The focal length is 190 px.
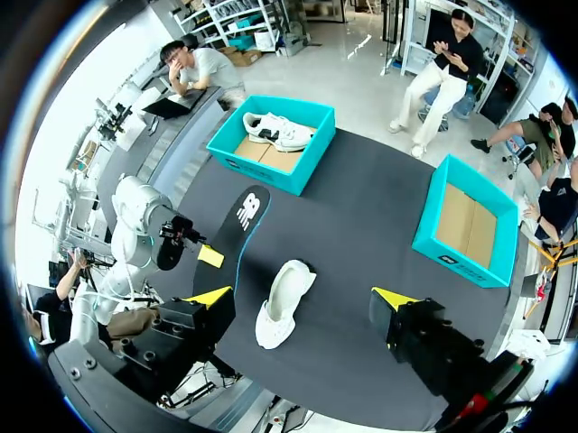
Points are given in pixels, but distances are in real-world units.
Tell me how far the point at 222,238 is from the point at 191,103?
1259 mm

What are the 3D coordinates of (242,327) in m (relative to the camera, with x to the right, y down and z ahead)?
(-0.201, 0.350, 0.534)

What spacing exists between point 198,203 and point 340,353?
2.483ft

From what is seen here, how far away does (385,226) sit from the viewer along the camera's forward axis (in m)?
0.548

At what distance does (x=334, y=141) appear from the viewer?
26.08 inches

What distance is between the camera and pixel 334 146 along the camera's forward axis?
2.148 ft

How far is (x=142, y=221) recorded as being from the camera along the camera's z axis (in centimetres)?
28.1

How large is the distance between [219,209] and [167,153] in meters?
0.681

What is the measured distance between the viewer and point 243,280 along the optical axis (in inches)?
22.77

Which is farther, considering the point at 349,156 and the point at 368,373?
the point at 349,156

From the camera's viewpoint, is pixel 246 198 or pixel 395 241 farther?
pixel 395 241

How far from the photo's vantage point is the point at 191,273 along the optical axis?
61.8cm

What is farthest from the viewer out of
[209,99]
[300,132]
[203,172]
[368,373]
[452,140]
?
[452,140]

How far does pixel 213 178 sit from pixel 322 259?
0.547 metres

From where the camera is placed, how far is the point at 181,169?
3.430 feet

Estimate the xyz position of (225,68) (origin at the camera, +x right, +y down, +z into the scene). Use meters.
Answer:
(-0.615, -1.216, 1.032)

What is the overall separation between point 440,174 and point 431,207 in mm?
116

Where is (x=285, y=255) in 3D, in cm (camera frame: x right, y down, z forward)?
(-5.4, 10.4, 57.7)

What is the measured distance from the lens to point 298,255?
571 millimetres

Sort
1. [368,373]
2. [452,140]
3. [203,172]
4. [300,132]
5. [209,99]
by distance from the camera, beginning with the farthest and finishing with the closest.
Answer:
[452,140] → [209,99] → [203,172] → [300,132] → [368,373]

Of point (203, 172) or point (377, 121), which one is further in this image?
point (377, 121)

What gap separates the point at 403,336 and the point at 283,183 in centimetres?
55.0

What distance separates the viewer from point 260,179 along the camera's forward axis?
25.85 inches
